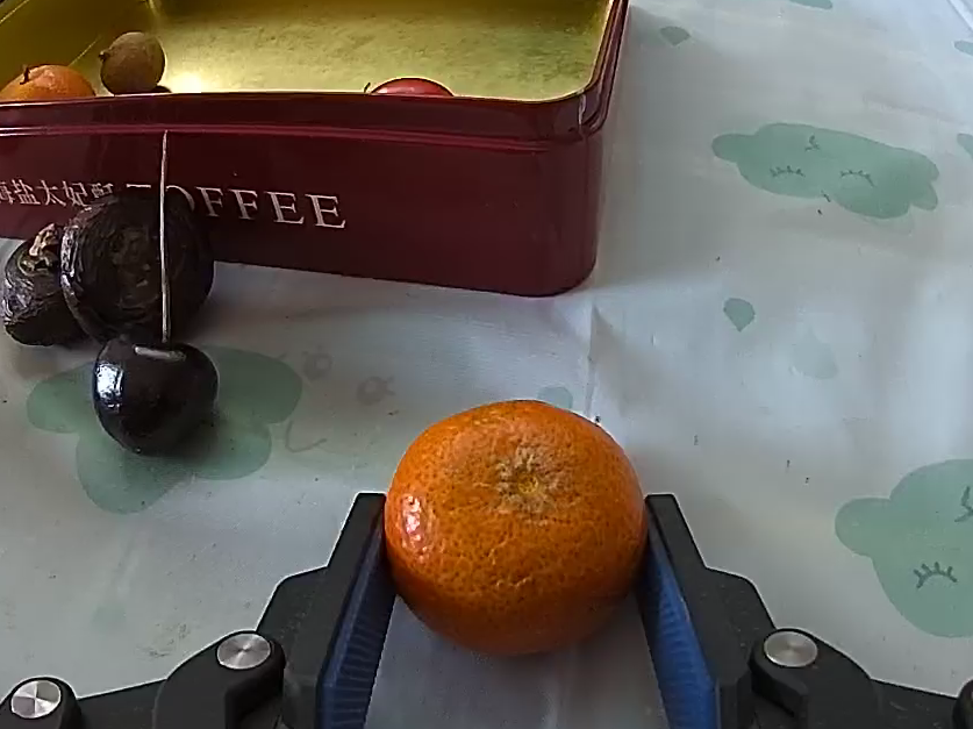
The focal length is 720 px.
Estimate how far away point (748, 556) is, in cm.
12.4
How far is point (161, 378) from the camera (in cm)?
12.9
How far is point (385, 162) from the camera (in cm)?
14.2
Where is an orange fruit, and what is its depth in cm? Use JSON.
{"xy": [514, 521], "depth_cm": 9.7}
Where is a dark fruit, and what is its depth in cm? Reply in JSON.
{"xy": [152, 390], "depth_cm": 12.8}
